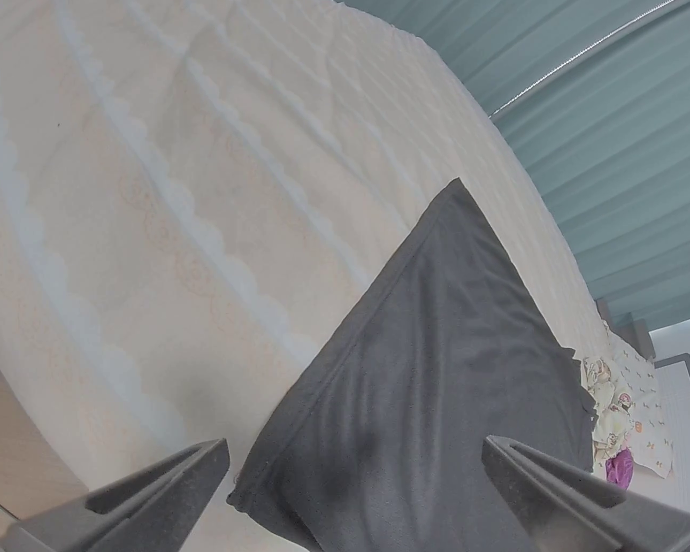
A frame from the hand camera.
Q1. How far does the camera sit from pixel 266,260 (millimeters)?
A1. 163 millimeters

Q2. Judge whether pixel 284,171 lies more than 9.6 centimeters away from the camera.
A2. yes

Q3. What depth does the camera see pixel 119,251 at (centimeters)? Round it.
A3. 11 centimeters

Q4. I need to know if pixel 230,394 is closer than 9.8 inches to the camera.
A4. yes

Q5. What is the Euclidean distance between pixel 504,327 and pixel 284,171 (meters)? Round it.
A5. 0.29 meters

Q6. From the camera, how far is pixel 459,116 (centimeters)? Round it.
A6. 64 centimeters

